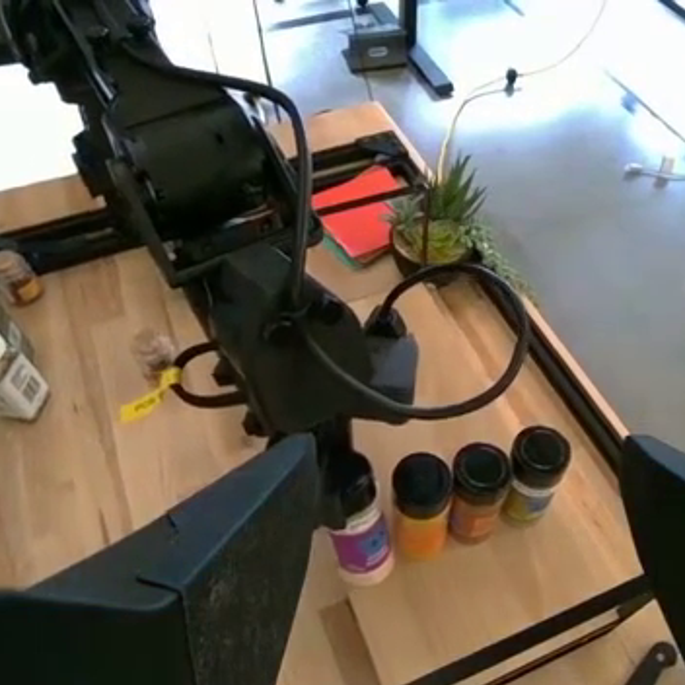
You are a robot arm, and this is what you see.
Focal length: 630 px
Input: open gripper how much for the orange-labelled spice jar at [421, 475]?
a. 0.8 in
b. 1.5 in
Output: b
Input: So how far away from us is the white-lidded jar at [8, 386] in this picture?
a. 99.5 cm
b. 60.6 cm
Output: b
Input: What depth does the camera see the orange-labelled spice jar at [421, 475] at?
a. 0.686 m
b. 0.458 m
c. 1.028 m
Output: b
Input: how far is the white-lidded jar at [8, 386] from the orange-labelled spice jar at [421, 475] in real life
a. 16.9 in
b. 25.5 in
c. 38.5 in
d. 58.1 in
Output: a
